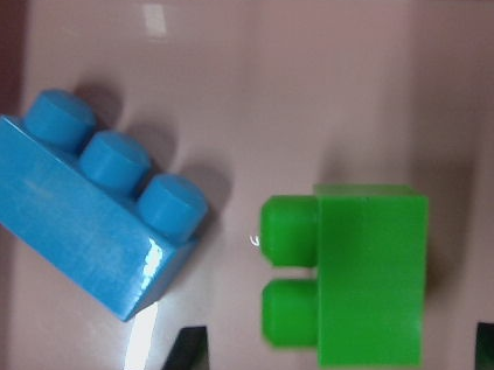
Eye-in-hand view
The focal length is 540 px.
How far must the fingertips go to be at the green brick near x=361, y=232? About 42 mm straight-line.
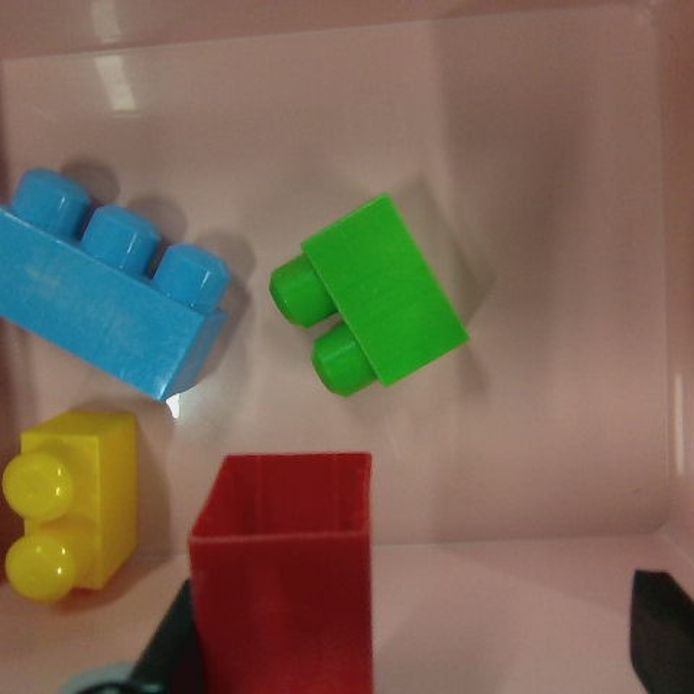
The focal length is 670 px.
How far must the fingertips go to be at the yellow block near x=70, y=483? About 148 mm straight-line.
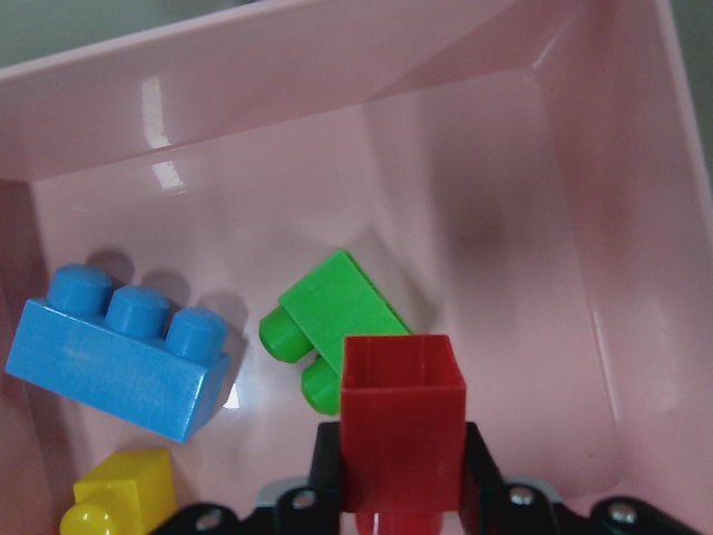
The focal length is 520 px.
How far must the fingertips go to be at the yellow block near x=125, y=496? About 149 mm straight-line.
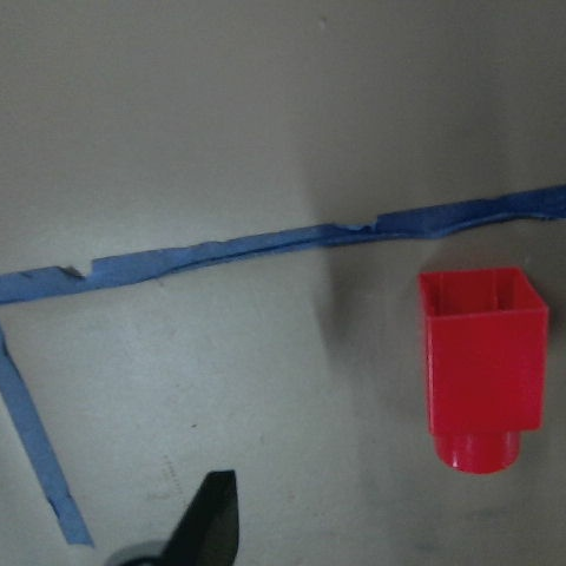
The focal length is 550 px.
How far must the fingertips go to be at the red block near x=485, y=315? About 57 mm straight-line.
